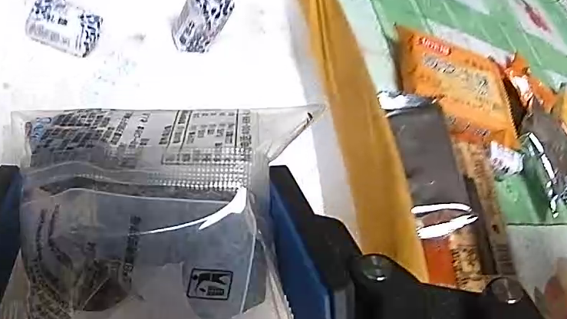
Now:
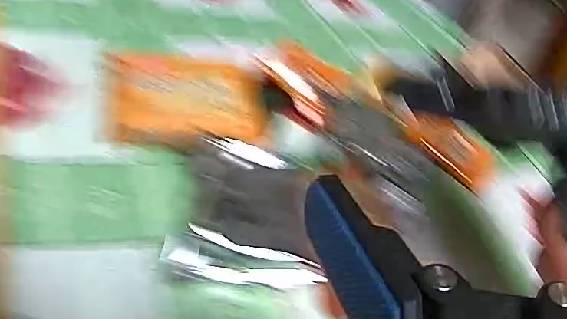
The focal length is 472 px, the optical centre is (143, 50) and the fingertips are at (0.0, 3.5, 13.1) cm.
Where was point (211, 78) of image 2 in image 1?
[474, 71]
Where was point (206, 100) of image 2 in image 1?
[474, 92]
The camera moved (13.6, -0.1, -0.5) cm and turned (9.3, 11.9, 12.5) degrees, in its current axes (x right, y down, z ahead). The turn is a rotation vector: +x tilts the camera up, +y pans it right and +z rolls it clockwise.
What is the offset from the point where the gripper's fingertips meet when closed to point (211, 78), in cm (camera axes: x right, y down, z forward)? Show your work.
Same point in image 1: (474, 71)
Lens distortion: too large to triangulate
Depth: about 31.9 cm
Right of the camera = (x - centre x) * depth / focal length = (211 - 143) * 31.9 / 472 = 4.6 cm
Down from the camera = (y - centre y) * depth / focal length = (78 - 50) * 31.9 / 472 = 1.9 cm
Offset = (right, down, depth) - fingertips = (4.6, 1.9, 31.9) - (0.0, 3.5, 13.1) = (4.6, -1.6, 18.8) cm
Is that point where the fingertips would close? no
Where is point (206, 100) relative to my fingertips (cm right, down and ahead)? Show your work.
Same point in image 1: (474, 92)
Lens distortion: too large to triangulate
Depth: about 30.1 cm
Right of the camera = (x - centre x) * depth / focal length = (206 - 143) * 30.1 / 472 = 4.0 cm
Down from the camera = (y - centre y) * depth / focal length = (100 - 50) * 30.1 / 472 = 3.2 cm
Offset = (right, down, depth) - fingertips = (4.0, 3.2, 30.1) - (0.0, 3.5, 13.1) = (4.0, -0.3, 17.0) cm
Is that point where the fingertips would close? no
